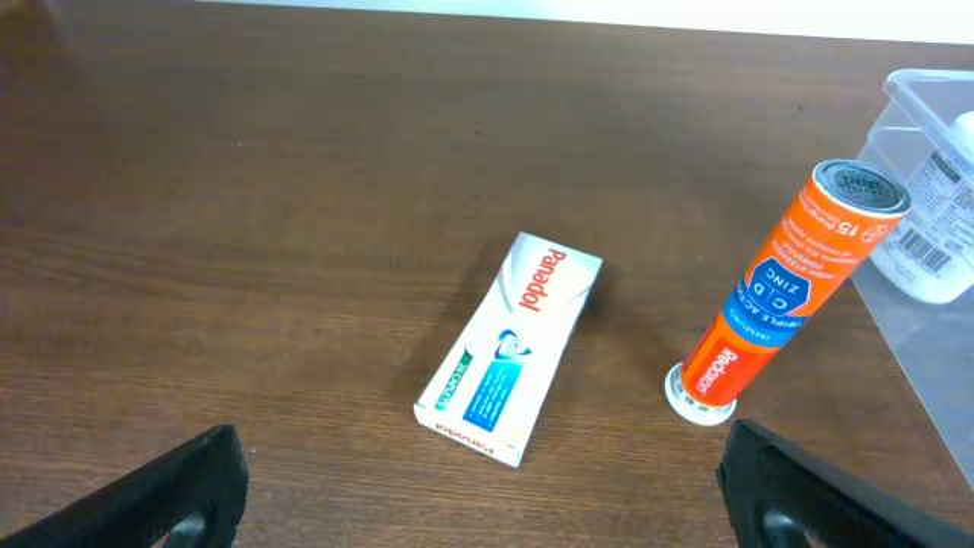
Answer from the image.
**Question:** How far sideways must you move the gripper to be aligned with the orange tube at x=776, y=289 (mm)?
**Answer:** 102 right

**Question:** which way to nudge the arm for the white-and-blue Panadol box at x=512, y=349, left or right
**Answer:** right

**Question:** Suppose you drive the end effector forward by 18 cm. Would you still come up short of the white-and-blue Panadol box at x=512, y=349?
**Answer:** No

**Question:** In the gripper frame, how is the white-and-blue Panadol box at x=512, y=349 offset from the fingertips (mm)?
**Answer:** 12 right; 61 down; 122 forward

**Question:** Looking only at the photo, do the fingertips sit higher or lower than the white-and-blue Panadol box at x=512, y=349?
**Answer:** Lower

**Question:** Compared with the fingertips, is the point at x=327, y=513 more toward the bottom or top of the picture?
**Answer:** Bottom

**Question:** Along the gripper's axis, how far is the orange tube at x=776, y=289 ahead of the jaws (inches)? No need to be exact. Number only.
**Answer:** 3

